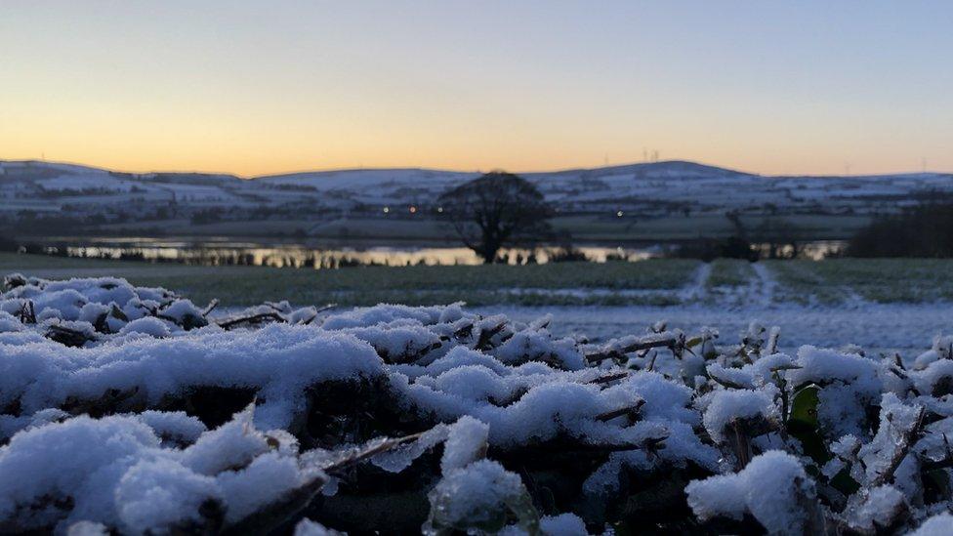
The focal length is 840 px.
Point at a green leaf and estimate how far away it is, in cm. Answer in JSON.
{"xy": [807, 424], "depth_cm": 44.8}
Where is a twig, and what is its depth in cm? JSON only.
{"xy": [629, 350], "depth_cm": 61.1}
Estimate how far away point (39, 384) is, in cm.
43.0
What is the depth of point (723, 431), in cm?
41.0
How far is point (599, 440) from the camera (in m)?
0.411
